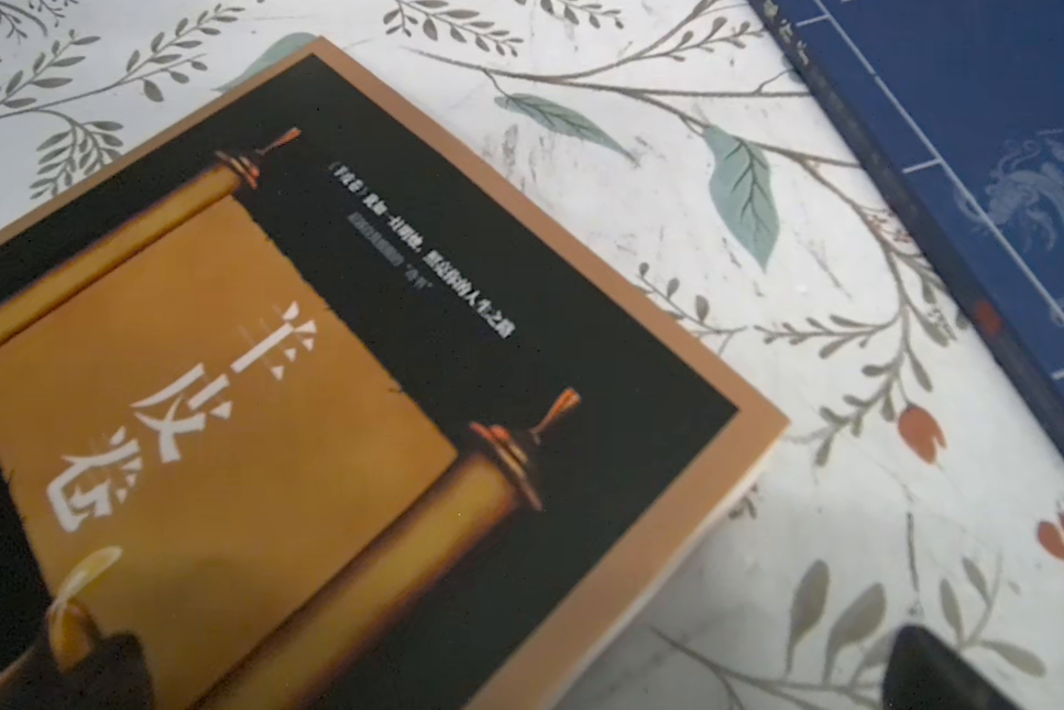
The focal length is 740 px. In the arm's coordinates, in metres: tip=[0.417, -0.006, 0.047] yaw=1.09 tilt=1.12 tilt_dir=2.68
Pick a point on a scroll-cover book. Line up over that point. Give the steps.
Scroll-cover book: pixel (187, 455)
Where the gripper would land: (515, 679)
Offset right in the image: about -0.056 m
Offset up in the image: about 0.033 m
Image right, in the arm's axes = (cos(yaw), sin(yaw)) = (cos(1.09), sin(1.09)) = (0.462, 0.887)
Image up, in the arm's axes = (-sin(yaw), cos(yaw)) = (-0.887, 0.462)
Move = offset right * image right + offset up * image up = -0.056 * (0.462, 0.887) + 0.033 * (-0.887, 0.462) = (-0.055, -0.034) m
Target = tip + move = (0.417, -0.006) + (-0.055, -0.034) = (0.362, -0.040) m
Distance to move = sqrt((-0.055)^2 + (-0.034)^2) = 0.065 m
Lined up before the move (within 0.02 m)? 0.065 >= 0.02, so no
